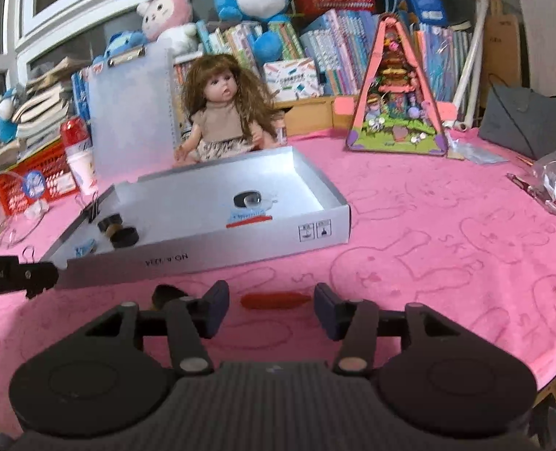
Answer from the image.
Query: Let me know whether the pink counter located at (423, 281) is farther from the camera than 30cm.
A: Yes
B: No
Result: B
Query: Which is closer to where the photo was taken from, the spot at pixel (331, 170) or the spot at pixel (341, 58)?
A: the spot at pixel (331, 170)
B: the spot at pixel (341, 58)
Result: A
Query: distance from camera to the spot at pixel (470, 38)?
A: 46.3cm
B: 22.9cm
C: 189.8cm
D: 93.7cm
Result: A
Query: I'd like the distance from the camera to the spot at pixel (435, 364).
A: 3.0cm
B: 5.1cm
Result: B
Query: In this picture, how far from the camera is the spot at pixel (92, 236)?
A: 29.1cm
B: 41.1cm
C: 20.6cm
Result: A
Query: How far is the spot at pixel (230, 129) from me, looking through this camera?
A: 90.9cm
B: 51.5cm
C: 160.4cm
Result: B
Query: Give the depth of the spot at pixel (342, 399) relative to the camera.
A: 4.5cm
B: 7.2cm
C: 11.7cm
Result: A
